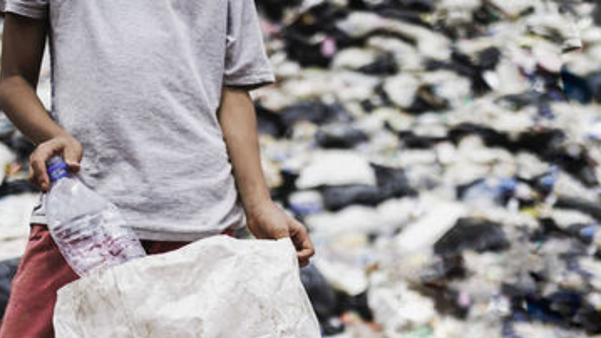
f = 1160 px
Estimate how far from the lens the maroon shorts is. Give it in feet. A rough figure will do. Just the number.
5
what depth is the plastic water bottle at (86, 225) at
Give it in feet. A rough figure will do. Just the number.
5
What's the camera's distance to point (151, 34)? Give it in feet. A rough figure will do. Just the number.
6
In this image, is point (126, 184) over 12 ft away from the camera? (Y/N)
N.
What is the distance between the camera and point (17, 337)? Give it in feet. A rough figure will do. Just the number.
5
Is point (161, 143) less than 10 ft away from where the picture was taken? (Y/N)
Y.
